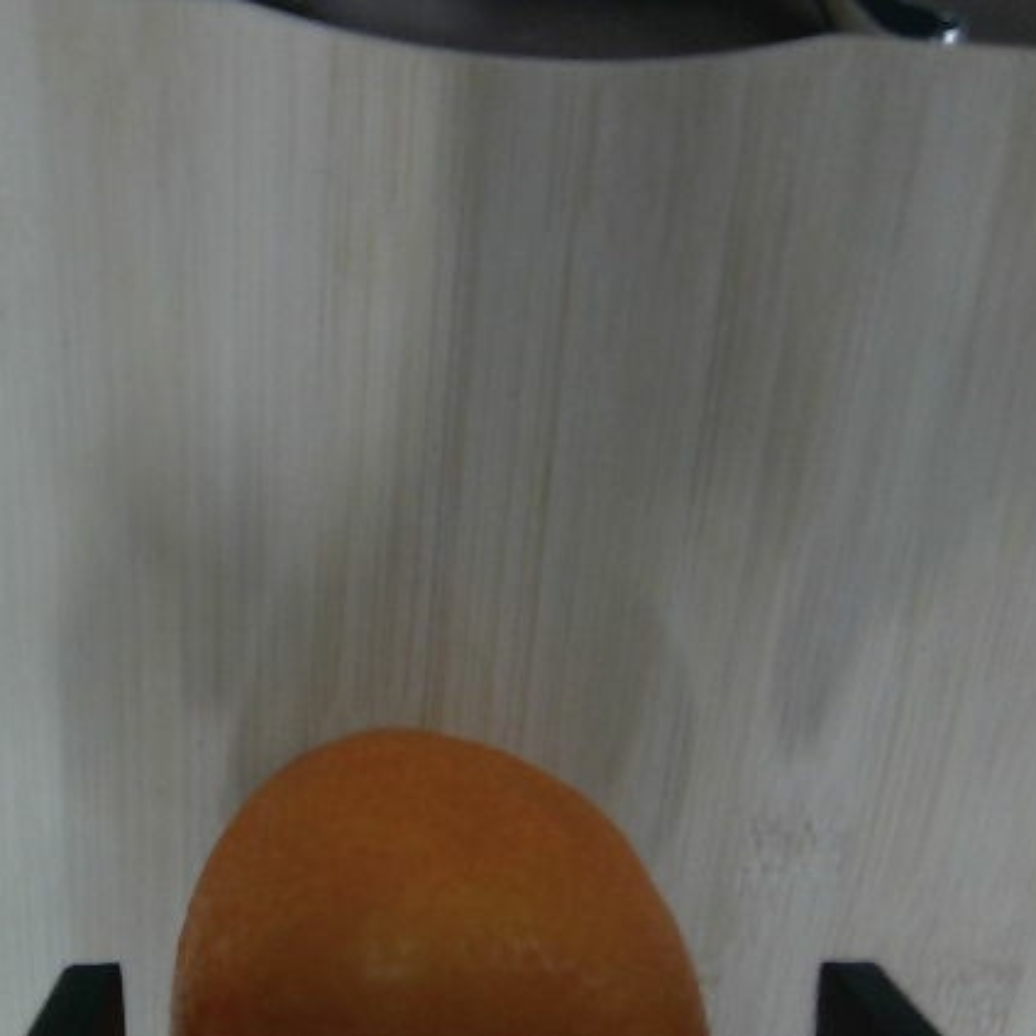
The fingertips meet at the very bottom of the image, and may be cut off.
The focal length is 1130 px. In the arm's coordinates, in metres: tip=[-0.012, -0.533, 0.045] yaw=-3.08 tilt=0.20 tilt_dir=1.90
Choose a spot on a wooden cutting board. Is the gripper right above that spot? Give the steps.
Wooden cutting board: at (189, 389)
Spot straight below the gripper: (436, 866)
Gap right in the image: about -0.036 m
Gap up in the image: about 0.081 m
Image right, in the arm's axes = (cos(yaw), sin(yaw)) = (cos(-3.08), sin(-3.08)) = (-0.998, -0.062)
Image up, in the arm's axes = (-sin(yaw), cos(yaw)) = (0.062, -0.998)
Move = gap right * image right + gap up * image up = -0.036 * (-0.998, -0.062) + 0.081 * (0.062, -0.998) = (0.041, -0.079) m
New position = tip + move = (-0.012, -0.533) + (0.041, -0.079) = (0.029, -0.612) m
Distance to move = sqrt(0.041^2 + (-0.079)^2) = 0.089 m
Lined up (within 0.02 m)? 0.089 >= 0.02, so no
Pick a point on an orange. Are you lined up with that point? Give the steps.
Orange: at (433, 973)
Spot straight below the gripper: (436, 866)
Gap right in the image: about -0.007 m
Gap up in the image: about 0.023 m (measured parallel to the ground, though from here the point appears below the landing spot)
Image right, in the arm's axes = (cos(yaw), sin(yaw)) = (cos(-3.08), sin(-3.08)) = (-0.998, -0.062)
Image up, in the arm's axes = (-sin(yaw), cos(yaw)) = (0.062, -0.998)
Move = gap right * image right + gap up * image up = -0.007 * (-0.998, -0.062) + 0.023 * (0.062, -0.998) = (0.008, -0.023) m
New position = tip + move = (-0.012, -0.533) + (0.008, -0.023) = (-0.004, -0.556) m
Distance to move = sqrt(0.008^2 + (-0.023)^2) = 0.024 m
Lined up (within 0.02 m)? 0.024 >= 0.02, so no
